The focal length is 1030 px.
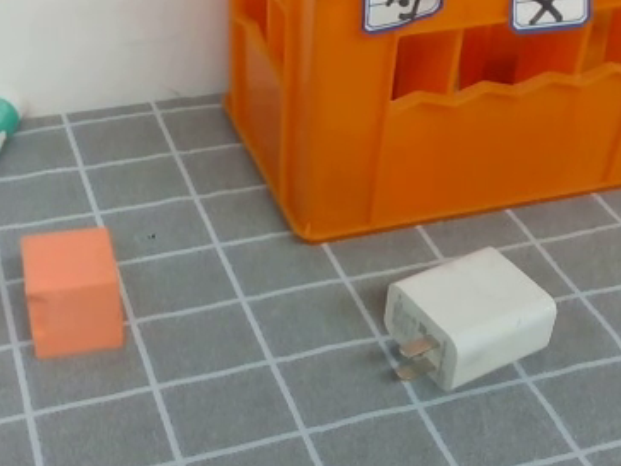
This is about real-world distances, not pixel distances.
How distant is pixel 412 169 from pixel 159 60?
0.578ft

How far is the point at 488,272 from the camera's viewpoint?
436 mm

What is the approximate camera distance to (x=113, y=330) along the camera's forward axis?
422 millimetres

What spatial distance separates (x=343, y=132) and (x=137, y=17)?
0.17 m

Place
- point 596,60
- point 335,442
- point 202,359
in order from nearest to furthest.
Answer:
point 335,442 → point 202,359 → point 596,60

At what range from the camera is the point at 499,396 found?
41.8 centimetres

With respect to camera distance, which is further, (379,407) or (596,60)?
(596,60)

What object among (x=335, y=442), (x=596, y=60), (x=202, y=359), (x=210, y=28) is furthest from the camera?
(x=210, y=28)

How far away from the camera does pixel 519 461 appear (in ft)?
1.28

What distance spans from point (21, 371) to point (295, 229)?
0.14 meters

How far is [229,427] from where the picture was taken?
1.300 feet

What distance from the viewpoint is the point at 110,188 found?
0.52 metres

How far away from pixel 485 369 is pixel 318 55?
0.477ft

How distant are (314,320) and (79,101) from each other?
0.695 ft

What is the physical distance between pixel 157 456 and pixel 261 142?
0.650ft

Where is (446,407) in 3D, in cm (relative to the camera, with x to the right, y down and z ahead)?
(5.4, 7.0, 41.2)

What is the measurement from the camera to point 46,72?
1.827ft

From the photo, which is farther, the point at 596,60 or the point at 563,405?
the point at 596,60

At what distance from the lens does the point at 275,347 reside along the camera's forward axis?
1.427 ft

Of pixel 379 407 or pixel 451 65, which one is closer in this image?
pixel 379 407

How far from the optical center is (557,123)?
493 mm

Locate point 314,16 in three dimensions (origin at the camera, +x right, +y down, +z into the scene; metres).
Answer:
(0.002, -0.086, 0.411)

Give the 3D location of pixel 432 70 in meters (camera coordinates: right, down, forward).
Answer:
(0.053, -0.071, 0.456)
